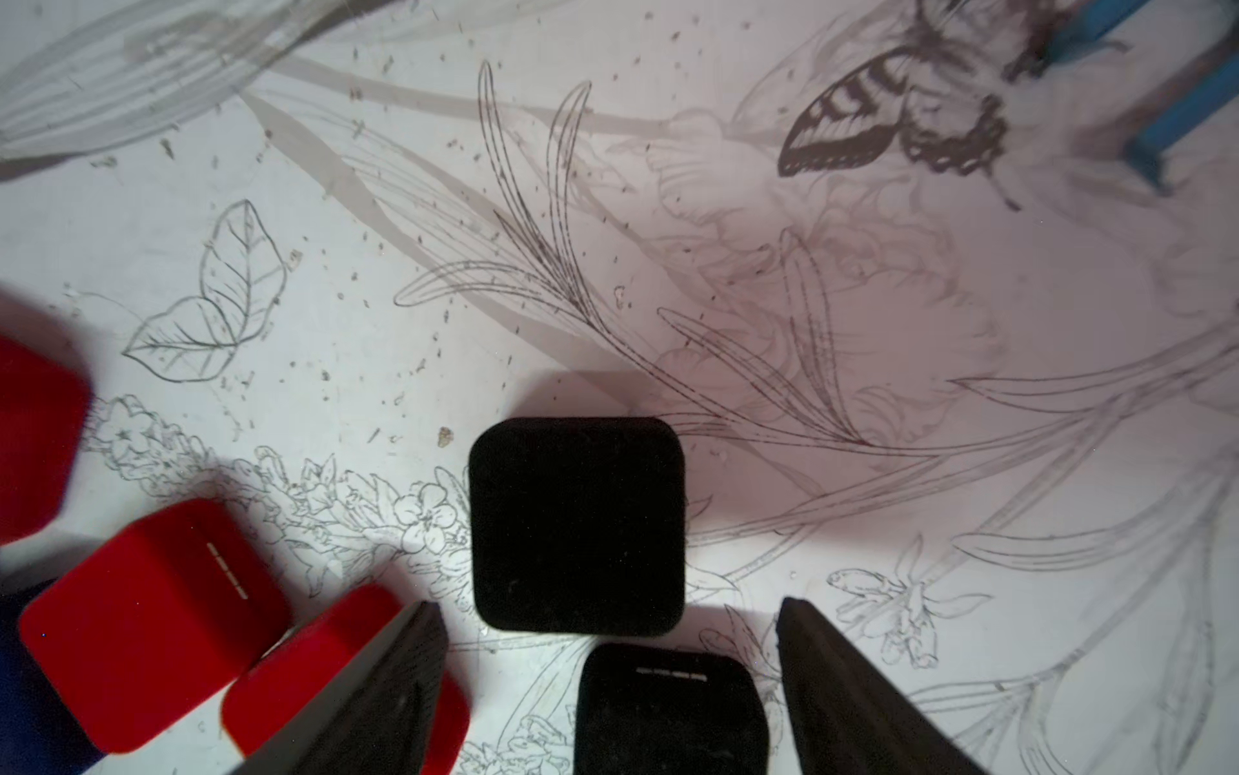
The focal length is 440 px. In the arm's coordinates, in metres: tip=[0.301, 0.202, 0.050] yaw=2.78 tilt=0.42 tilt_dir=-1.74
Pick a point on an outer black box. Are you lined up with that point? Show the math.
Outer black box: at (576, 524)
Spot straight below the gripper: (618, 574)
Error right in the picture ~ -0.011 m
Error up in the picture ~ 0.013 m
Picture right, in the arm's axes = (cos(yaw), sin(yaw)) = (cos(2.78), sin(2.78)) = (-0.935, 0.354)
Picture up, in the arm's axes = (-sin(yaw), cos(yaw)) = (-0.354, -0.935)
Move = error right * picture right + error up * picture up = -0.011 * (-0.935, 0.354) + 0.013 * (-0.354, -0.935) = (0.006, -0.016) m
Goal = tip + move = (0.301, 0.202) + (0.006, -0.016) = (0.307, 0.186) m
Length of the move = sqrt(0.006**2 + (-0.016)**2) = 0.017 m
Lined up (within 0.02 m)? 0.017 < 0.02, so yes
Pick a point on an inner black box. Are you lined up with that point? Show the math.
Inner black box: at (670, 712)
Spot straight below the gripper: (618, 574)
Error right in the picture ~ 0.015 m
Error up in the picture ~ -0.036 m
Picture right, in the arm's axes = (cos(yaw), sin(yaw)) = (cos(2.78), sin(2.78)) = (-0.935, 0.354)
Picture up, in the arm's axes = (-sin(yaw), cos(yaw)) = (-0.354, -0.935)
Move = error right * picture right + error up * picture up = 0.015 * (-0.935, 0.354) + (-0.036) * (-0.354, -0.935) = (-0.001, 0.039) m
Goal = tip + move = (0.301, 0.202) + (-0.001, 0.039) = (0.300, 0.241) m
Length of the move = sqrt((-0.001)**2 + 0.039**2) = 0.039 m
Lined up (within 0.02 m)? 0.039 >= 0.02, so no
